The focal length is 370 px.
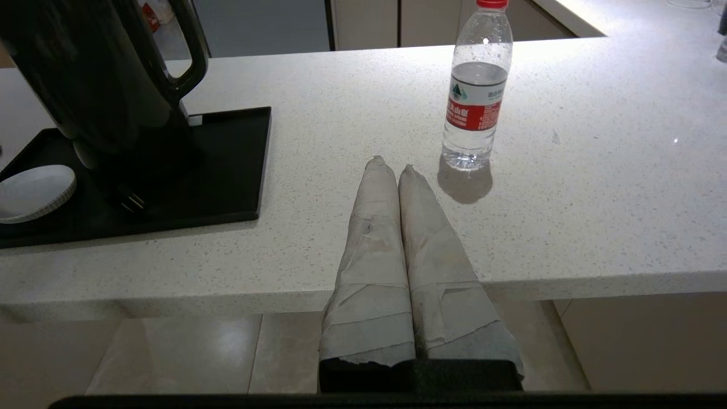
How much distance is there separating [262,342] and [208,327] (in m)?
0.197

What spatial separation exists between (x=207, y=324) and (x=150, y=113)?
933 millimetres

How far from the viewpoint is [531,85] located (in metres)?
0.606

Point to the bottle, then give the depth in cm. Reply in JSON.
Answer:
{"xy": [474, 102], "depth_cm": 39.8}

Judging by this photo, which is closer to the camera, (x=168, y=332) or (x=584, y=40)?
(x=584, y=40)

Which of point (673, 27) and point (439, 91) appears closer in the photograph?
point (439, 91)

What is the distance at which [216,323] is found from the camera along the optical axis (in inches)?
46.32

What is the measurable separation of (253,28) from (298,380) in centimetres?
150.9

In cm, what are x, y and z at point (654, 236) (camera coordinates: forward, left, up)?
(37.6, -30.0, -3.0)

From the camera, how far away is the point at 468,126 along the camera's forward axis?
0.417m

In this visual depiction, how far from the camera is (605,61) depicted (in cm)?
65.9

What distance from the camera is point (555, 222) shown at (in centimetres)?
39.3

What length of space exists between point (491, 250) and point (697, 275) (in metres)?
0.194

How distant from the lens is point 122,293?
14.01 inches

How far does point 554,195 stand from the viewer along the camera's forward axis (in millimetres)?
422

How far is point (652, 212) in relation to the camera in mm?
398

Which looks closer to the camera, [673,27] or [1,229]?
[1,229]

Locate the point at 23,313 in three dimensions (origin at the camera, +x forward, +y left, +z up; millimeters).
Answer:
(362, 344, -107)
